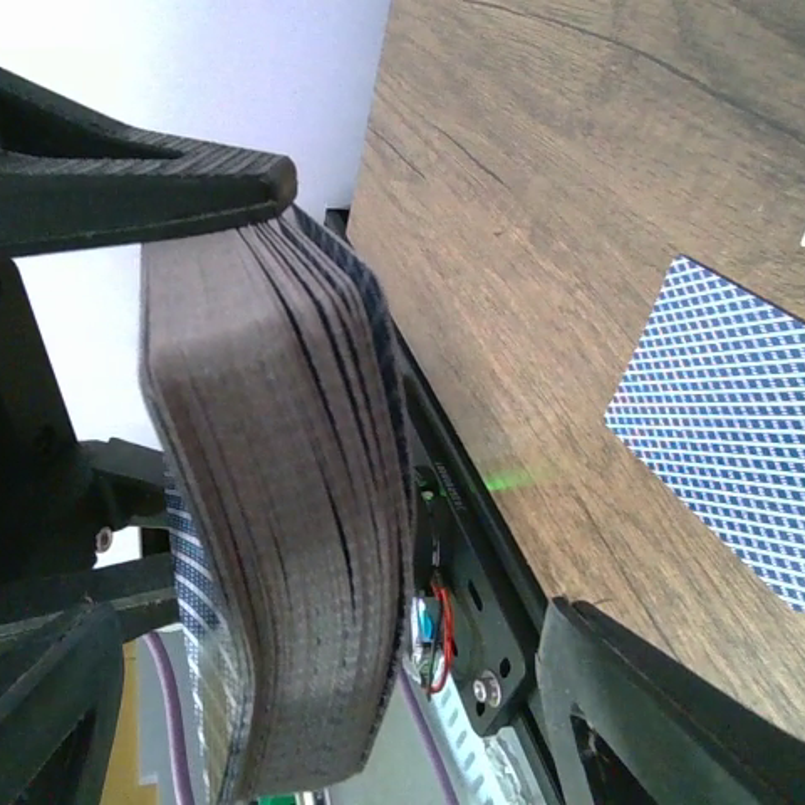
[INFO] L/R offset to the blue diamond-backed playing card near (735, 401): right by 112 mm
